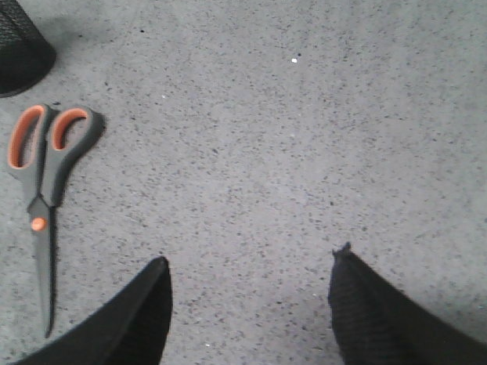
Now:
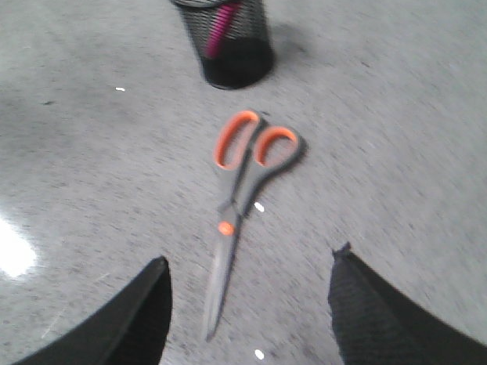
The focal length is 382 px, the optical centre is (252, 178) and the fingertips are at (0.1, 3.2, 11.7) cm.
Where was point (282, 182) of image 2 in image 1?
[88, 159]
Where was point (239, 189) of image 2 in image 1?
[43, 182]
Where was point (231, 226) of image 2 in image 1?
[44, 220]
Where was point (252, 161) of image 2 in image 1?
[49, 150]
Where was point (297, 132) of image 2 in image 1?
[89, 109]
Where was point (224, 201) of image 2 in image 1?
[31, 200]
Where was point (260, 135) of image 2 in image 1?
[52, 123]
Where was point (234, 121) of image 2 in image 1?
[23, 120]
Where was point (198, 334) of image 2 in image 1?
[37, 335]
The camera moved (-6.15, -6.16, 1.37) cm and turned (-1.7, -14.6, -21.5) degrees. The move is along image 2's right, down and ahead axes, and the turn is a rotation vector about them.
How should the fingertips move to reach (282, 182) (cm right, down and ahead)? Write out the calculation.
Match in image 1: (88, 159)
Lens distortion: small
Corrected for the turn = (88, 159) rotated by (1.7, 14.6, 21.5) degrees = (210, 112)
Disparity in x = 210 - 282 = -72 px
Pixels from centre = 210 - 252 = -42 px
Depth = (focal length * move right - pixels from centre * move ahead) / disparity = (382 * (-6.15) - (-42) * 1.37) / (-72) = (-2349.3 - (-57.54)) / (-72) = -2291.76 / (-72) = 31.8 cm
Right of the camera = (x - centre x) * depth / focal length = (282 - 252) * 31.8 / 382 = 2.5 cm
Down from the camera = (y - centre y) * depth / focal length = (182 - 178) * 31.8 / 382 = 0.3 cm
From the fingertips = (right, down, depth) - fingertips = (2.5, 0.3, 31.8) - (0.1, 3.2, 11.7) = (2.4, -2.9, 20.1) cm
Would closing now pinch that exact spot? no
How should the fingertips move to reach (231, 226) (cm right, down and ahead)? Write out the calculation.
Match in image 1: (44, 220)
Lens distortion: small
Corrected for the turn = (44, 220) rotated by (1.7, 14.6, 21.5) degrees = (156, 151)
Disparity in x = 156 - 231 = -75 px
Pixels from centre = 156 - 252 = -96 px
Depth = (focal length * move right - pixels from centre * move ahead) / disparity = (382 * (-6.15) - (-96) * 1.37) / (-75) = (-2349.3 - (-131.52)) / (-75) = -2217.78 / (-75) = 29.6 cm
Right of the camera = (x - centre x) * depth / focal length = (231 - 252) * 29.6 / 382 = -1.6 cm
Down from the camera = (y - centre y) * depth / focal length = (226 - 178) * 29.6 / 382 = 3.7 cm
From the fingertips = (right, down, depth) - fingertips = (-1.6, 3.7, 29.6) - (0.1, 3.2, 11.7) = (-1.7, 0.5, 17.9) cm
Would closing now pinch that exact spot? no
